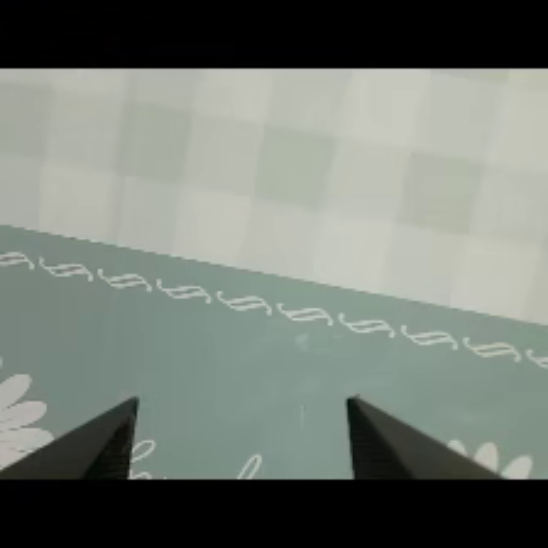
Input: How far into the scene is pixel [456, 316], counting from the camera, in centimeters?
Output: approximately 32.0cm
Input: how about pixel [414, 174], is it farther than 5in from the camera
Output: yes
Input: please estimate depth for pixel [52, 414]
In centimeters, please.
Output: approximately 34.5cm
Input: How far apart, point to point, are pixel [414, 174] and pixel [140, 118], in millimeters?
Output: approximately 154mm
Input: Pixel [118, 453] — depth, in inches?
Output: approximately 6.8in
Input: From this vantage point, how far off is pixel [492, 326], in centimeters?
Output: approximately 31.9cm
